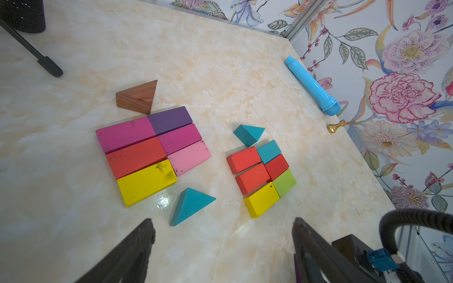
Q1. Which is closest to the pincers, the larger teal block located at <269, 150> or the brown triangle located at <134, 98>?
A1. the brown triangle

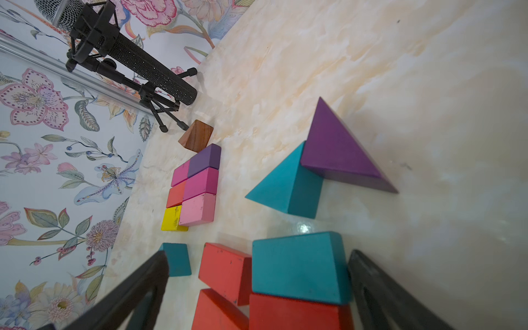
Q2. Which is closest to the pincers, the teal brick located at <299, 265> or the purple triangle located at <334, 157>?
A2. the teal brick

